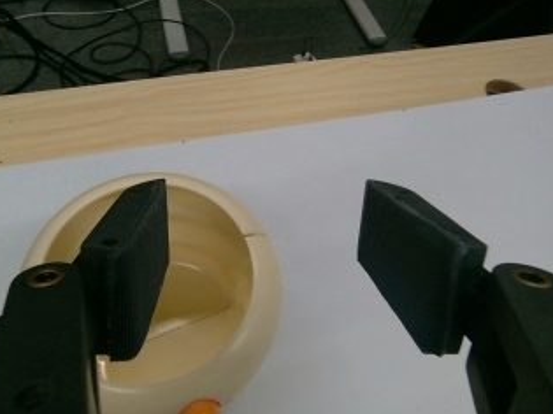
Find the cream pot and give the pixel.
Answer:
(218, 285)

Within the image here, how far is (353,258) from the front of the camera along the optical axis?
0.27 meters

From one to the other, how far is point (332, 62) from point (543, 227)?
239mm

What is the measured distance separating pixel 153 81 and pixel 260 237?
257 mm

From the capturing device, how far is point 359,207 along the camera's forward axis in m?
0.29

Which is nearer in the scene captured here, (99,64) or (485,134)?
(485,134)

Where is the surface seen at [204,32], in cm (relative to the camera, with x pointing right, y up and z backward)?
(-26.8, 64.7, -138.6)

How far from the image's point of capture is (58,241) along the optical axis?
0.14 metres

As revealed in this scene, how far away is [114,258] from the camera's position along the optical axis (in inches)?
2.72

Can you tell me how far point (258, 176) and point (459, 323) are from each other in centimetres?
22.4

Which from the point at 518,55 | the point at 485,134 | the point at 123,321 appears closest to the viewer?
the point at 123,321

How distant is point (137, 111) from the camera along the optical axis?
12.74 inches

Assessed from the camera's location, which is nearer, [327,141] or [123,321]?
[123,321]

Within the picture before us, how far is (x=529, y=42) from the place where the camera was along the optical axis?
473 millimetres

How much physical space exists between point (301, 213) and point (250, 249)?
0.437 feet

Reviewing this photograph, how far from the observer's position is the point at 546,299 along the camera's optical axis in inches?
2.66

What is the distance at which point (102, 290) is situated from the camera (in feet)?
0.23

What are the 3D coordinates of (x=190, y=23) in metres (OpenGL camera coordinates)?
(-0.324, 0.688, -1.397)
